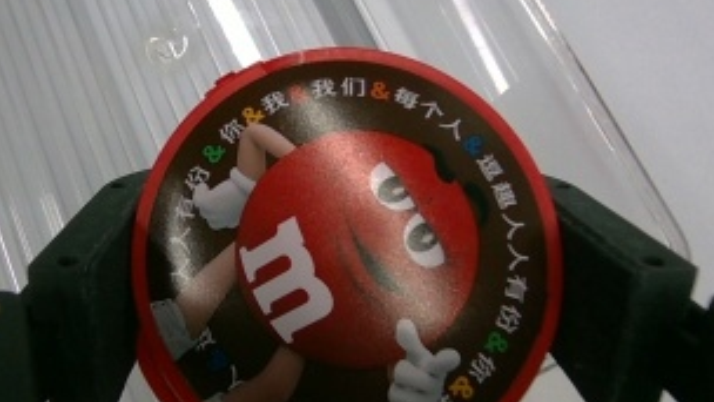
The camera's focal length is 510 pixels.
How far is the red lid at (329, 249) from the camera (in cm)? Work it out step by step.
Real size ≈ 5.7 cm
Edge pixels: (135, 249), (560, 249)
Apparent size = 560 − 135 = 425 px
Depth = focal length × real size / apparent size = 510 × 5.7 / 425 = 6.8 cm
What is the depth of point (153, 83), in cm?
18.3
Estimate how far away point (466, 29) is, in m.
0.20
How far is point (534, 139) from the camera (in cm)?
18.8
